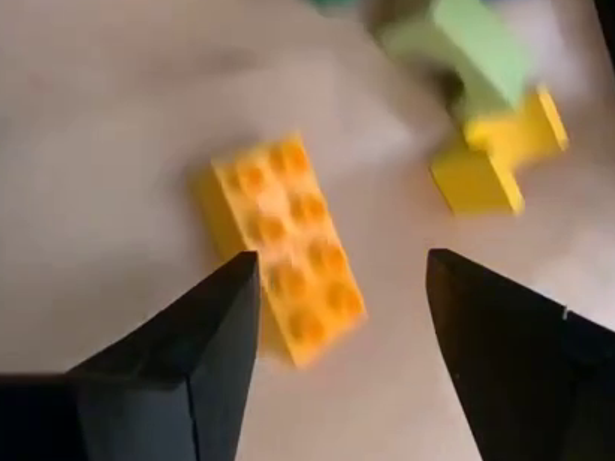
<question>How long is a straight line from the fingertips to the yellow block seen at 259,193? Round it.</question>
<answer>4 centimeters</answer>
